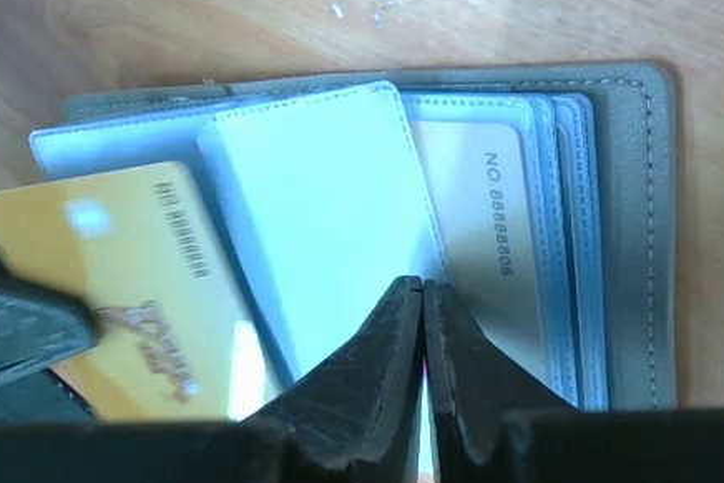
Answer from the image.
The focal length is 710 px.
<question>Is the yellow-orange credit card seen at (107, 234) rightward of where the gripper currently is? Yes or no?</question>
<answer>No</answer>
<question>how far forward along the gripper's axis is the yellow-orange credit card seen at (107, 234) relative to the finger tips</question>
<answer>The yellow-orange credit card seen at (107, 234): 19 mm.</answer>
